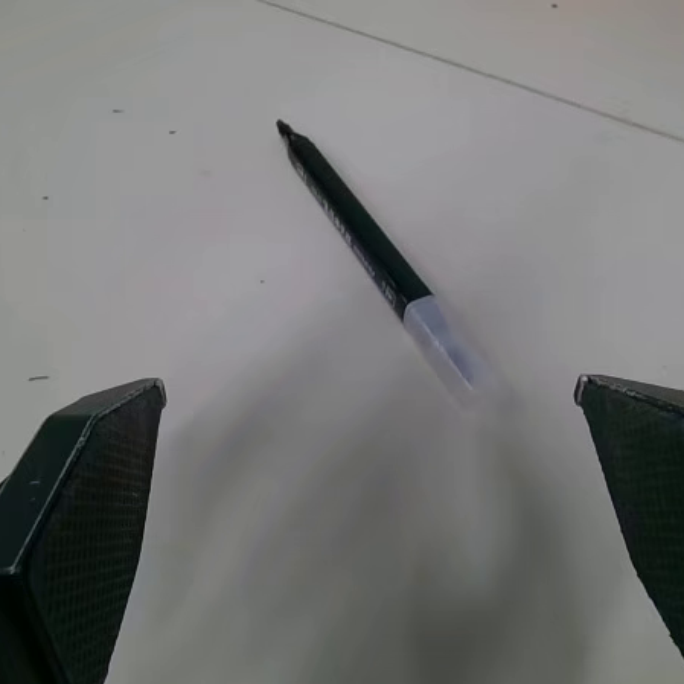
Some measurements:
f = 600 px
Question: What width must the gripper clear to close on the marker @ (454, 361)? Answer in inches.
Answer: 0.4 in.

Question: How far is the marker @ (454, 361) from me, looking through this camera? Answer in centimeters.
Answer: 14.9 cm.

